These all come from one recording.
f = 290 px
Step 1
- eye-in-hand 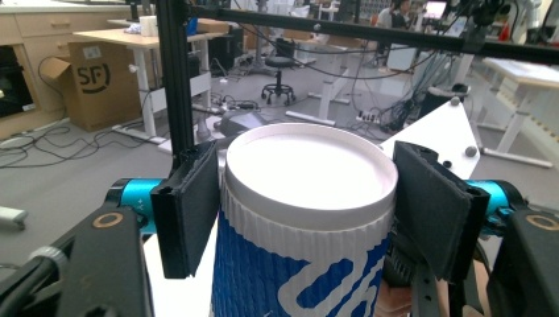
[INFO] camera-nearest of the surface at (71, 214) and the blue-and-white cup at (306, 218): The blue-and-white cup at (306, 218).
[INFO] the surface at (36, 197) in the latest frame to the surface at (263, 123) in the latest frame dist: 1.41 m.
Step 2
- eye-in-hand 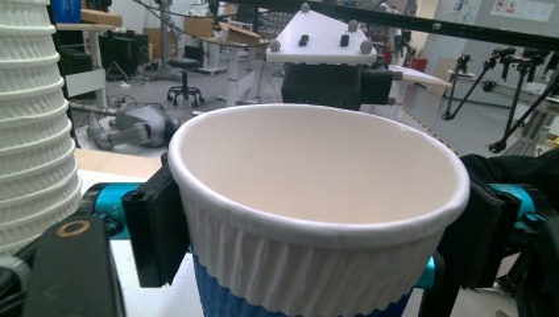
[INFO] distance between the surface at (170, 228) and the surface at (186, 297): 0.28 m.
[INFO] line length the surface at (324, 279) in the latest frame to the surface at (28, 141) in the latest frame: 0.18 m.
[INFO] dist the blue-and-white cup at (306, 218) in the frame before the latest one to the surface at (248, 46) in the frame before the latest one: 4.83 m.
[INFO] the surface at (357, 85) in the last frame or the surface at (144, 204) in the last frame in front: The surface at (144, 204) in the last frame.
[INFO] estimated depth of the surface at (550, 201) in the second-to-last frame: 1.95 m.
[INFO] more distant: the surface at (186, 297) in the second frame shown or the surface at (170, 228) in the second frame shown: The surface at (186, 297) in the second frame shown.
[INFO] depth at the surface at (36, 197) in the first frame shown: 1.55 m.
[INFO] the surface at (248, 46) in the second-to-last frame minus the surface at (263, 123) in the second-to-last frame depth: 2.43 m.
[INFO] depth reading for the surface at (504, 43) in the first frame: 0.77 m.
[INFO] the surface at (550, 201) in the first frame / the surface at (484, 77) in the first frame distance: 1.68 m.
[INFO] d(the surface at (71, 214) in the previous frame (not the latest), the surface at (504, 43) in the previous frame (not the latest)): 1.91 m.
